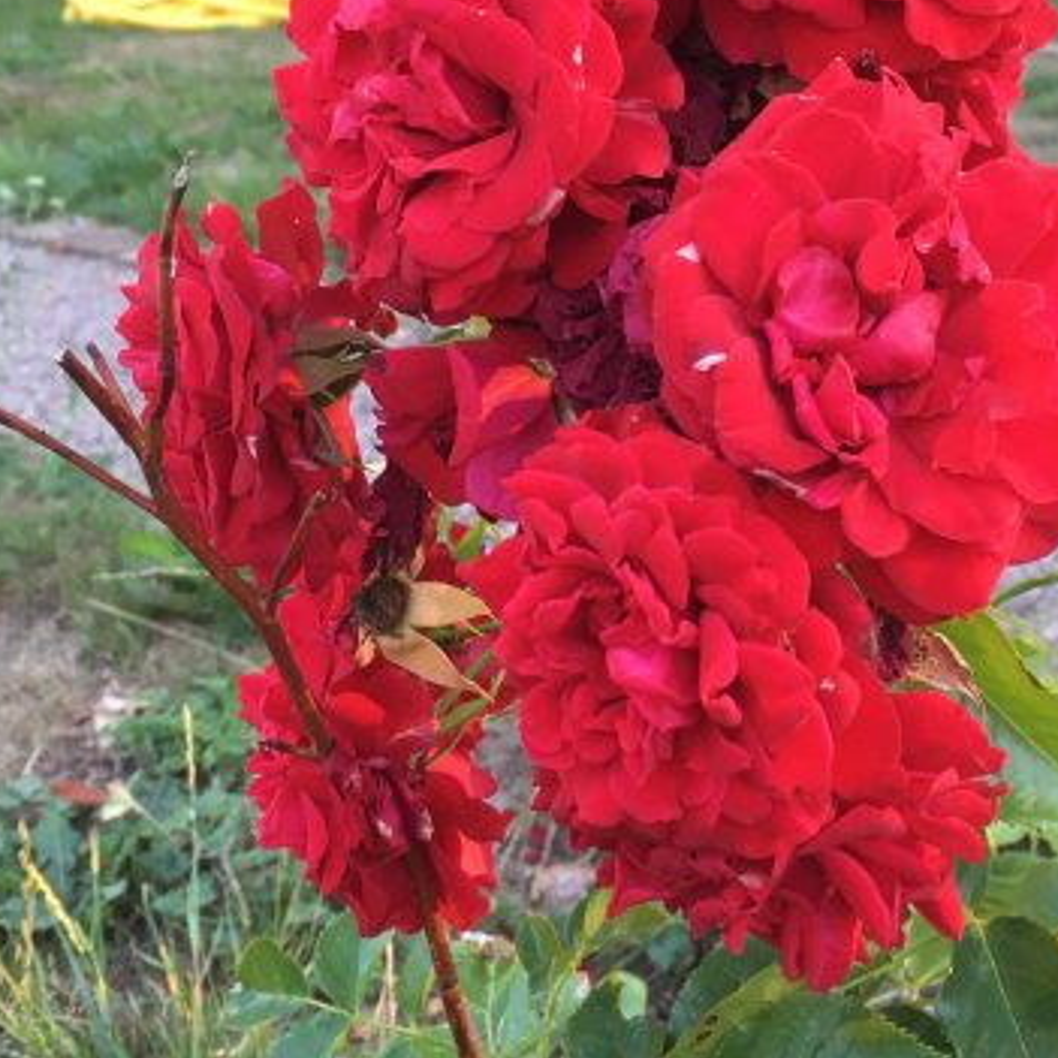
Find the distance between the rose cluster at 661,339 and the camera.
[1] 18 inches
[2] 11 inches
[1]

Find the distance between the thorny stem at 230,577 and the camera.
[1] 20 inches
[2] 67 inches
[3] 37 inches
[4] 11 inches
[1]

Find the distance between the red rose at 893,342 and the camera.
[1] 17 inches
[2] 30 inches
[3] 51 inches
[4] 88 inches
[1]

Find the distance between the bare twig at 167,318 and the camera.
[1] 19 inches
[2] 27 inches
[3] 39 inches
[1]

